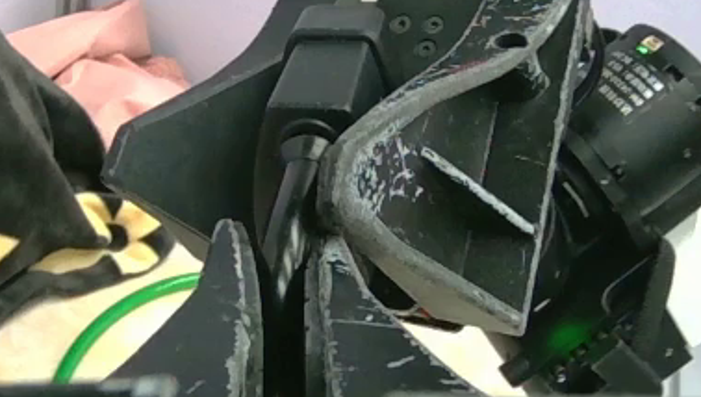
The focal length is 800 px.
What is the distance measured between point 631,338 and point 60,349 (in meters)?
0.424

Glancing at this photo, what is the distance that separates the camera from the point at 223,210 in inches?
7.35

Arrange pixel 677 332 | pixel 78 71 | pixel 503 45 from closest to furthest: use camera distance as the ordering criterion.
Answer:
pixel 503 45, pixel 677 332, pixel 78 71

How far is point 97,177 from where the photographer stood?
26.92 inches

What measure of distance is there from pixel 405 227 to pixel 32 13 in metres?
0.854

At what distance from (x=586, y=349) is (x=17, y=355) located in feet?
1.385

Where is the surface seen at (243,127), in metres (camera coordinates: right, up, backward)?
(-0.026, 0.017, -0.191)

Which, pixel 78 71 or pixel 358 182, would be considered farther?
pixel 78 71

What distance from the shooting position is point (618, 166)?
28.1 centimetres

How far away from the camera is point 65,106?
66.6 cm

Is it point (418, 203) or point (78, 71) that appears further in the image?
point (78, 71)

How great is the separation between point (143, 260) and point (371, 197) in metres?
0.549

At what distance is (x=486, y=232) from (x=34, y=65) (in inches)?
25.44

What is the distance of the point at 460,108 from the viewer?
0.191 meters

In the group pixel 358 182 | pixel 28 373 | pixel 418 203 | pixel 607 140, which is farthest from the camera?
pixel 28 373

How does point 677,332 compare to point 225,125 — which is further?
point 677,332

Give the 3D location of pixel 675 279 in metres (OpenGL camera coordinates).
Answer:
(0.125, -0.030, -0.321)

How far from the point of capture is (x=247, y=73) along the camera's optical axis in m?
0.191

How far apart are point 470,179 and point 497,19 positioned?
4.0 centimetres

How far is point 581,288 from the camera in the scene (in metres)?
0.313

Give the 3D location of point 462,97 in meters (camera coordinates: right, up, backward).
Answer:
(0.026, 0.024, -0.190)

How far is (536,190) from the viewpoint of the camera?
7.68 inches

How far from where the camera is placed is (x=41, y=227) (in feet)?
1.900
